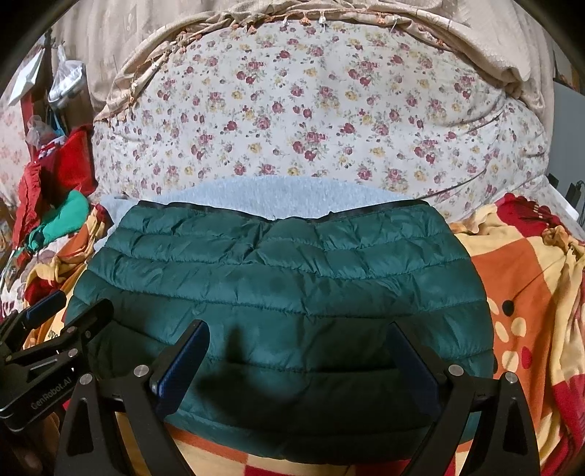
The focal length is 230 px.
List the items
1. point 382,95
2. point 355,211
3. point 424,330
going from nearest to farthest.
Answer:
point 424,330 < point 355,211 < point 382,95

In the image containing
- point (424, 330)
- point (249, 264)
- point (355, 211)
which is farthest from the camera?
point (355, 211)

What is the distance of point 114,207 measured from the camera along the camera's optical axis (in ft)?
1.456

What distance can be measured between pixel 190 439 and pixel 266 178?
16.20 inches

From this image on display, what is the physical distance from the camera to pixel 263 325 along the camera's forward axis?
0.145m

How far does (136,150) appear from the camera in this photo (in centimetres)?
50.1

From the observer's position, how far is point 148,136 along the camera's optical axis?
0.486 metres

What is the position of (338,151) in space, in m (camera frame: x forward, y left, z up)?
(0.411, -0.088, 0.215)

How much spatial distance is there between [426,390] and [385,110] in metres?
0.508

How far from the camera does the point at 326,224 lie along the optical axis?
9.97 inches

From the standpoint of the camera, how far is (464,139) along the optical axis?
362mm

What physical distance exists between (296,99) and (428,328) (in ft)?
1.541

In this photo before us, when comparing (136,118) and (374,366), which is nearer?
(374,366)

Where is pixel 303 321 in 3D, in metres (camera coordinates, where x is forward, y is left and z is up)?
(0.150, -0.006, -0.042)

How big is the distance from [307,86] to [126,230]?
43.4 cm

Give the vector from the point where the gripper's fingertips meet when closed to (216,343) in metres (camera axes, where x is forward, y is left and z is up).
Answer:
(0.006, 0.052, -0.019)

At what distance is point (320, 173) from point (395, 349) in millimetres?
384

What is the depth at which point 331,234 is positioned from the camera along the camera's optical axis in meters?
0.237

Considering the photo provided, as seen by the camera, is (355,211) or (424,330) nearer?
(424,330)

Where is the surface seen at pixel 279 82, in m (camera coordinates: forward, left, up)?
(0.381, 0.033, 0.385)

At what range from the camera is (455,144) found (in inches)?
14.52

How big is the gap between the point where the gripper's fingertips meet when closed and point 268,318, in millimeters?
28

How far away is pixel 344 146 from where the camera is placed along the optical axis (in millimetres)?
409

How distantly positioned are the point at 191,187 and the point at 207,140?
118 mm

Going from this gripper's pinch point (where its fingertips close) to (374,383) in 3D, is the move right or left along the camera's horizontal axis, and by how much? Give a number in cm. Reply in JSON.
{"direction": "right", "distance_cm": 4.8}

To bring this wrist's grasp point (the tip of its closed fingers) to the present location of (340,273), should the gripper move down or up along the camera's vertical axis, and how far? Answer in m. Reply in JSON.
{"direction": "up", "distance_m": 0.024}
